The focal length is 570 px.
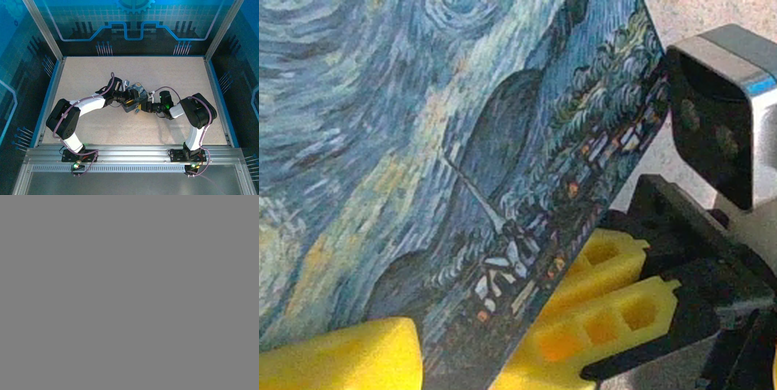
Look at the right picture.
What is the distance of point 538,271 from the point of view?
0.13 m

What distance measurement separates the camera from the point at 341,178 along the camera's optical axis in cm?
9.4

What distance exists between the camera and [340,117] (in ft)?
0.30

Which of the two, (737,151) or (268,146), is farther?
(737,151)

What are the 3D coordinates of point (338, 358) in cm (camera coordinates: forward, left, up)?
(8.2, 2.4, -2.2)

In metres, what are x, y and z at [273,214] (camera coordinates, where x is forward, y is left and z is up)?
(0.088, 0.035, -0.002)

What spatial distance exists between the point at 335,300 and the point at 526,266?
0.142ft

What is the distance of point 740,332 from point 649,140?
0.193ft

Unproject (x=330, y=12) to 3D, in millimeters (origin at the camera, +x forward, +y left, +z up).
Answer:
(88, 28, 28)

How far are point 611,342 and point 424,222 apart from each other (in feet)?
0.22

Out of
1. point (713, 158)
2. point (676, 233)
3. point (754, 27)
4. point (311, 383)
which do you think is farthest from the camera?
point (754, 27)

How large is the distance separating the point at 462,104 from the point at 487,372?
0.06m

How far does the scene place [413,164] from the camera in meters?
0.10

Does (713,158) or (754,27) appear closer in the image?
(713,158)

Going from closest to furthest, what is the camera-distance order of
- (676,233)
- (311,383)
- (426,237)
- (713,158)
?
(311,383) → (426,237) → (713,158) → (676,233)

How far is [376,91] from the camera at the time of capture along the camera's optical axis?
9.5cm

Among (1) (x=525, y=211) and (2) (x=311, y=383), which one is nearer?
(2) (x=311, y=383)

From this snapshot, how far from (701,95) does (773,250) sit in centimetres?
5.7

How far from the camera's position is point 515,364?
14.9 centimetres

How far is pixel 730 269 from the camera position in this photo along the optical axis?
0.16m

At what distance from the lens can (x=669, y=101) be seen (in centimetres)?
16.3

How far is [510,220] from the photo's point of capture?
0.12 meters
